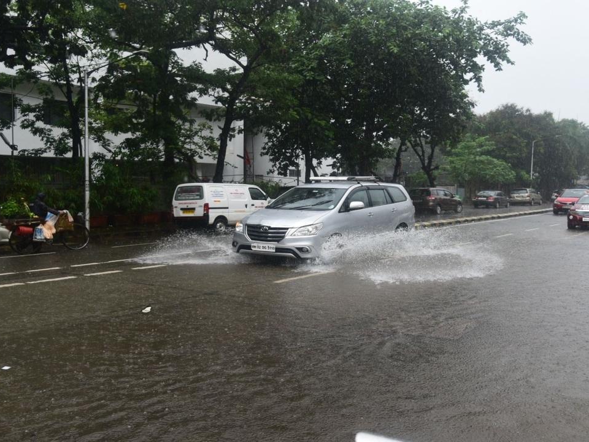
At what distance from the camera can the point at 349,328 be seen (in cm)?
633

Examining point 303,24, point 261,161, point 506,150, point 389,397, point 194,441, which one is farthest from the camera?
point 506,150

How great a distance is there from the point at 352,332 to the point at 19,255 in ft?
33.8

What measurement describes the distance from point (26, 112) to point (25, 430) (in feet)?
67.1

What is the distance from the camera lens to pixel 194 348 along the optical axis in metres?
5.61

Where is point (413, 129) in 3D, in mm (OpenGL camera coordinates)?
(6529, 5043, -31183)

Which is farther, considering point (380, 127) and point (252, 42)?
point (380, 127)

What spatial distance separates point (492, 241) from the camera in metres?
16.5

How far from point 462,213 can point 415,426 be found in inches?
1312

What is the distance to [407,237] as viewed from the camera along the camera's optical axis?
13.8 m

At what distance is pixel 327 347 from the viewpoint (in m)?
5.60

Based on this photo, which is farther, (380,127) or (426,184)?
(426,184)

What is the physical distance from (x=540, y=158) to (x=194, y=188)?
52.8m

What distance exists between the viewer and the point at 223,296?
812cm

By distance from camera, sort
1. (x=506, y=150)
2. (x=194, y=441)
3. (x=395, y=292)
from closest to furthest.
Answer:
(x=194, y=441), (x=395, y=292), (x=506, y=150)

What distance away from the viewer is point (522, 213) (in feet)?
112

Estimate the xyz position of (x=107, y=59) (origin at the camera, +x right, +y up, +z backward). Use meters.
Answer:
(-7.15, 6.18, -22.39)

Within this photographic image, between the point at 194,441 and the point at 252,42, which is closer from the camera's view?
the point at 194,441

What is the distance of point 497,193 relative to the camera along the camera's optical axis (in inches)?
1781

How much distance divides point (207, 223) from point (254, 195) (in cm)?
276

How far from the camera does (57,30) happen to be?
17.0m

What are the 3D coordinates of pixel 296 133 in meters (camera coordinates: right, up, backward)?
(0.12, 4.31, -28.24)

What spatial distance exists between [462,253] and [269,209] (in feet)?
15.9
